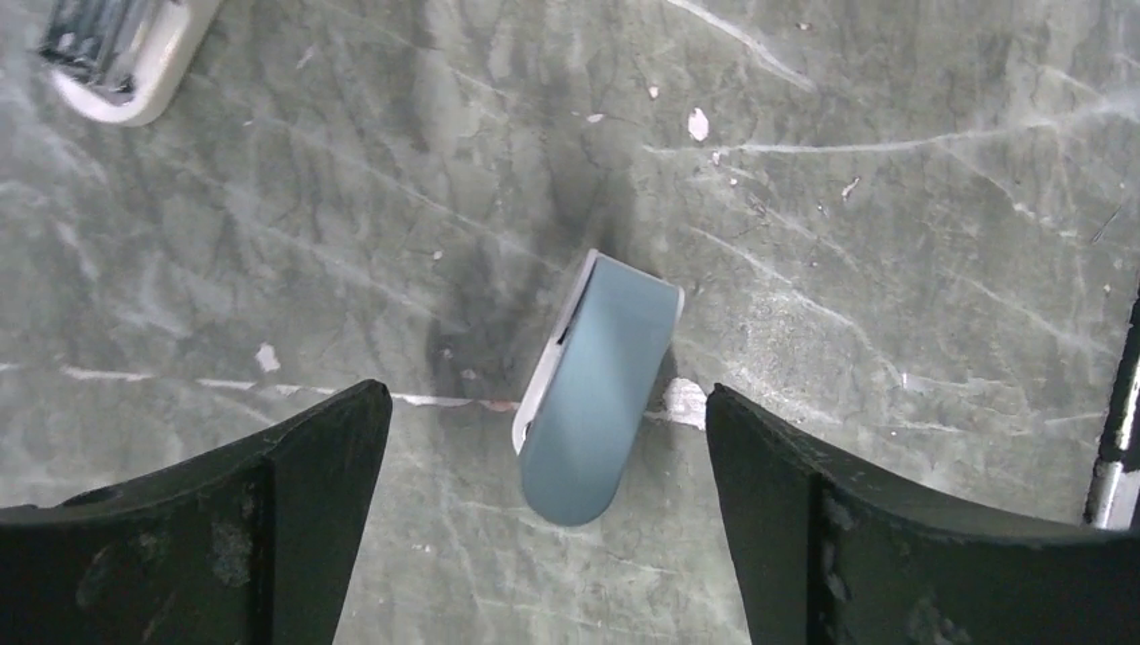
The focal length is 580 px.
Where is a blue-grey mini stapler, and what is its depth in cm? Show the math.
Position in the image: (598, 397)
Endpoints: (542, 516), (633, 267)
Span in pixels = √((633 - 542)² + (516 - 267)²) = 265 px
Actual span ≈ 6.3 cm
Distance = focal length × actual span / span in pixels = 580 × 6.3 / 265 = 13.8 cm
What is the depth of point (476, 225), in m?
0.166
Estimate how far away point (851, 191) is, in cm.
16.4
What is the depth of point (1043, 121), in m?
0.161
